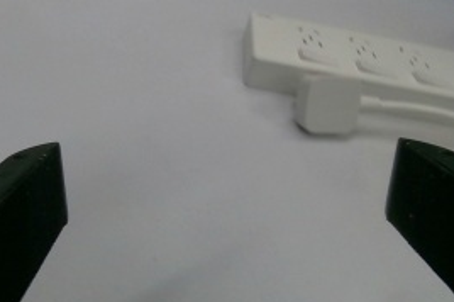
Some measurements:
For my lab report, what is the width of the plug at (329,94) in centimetres? A rough figure will do.
Answer: 4
How far off is the plug at (329,94) from whoever took this picture in centimetres? A rough figure will do.
Answer: 23
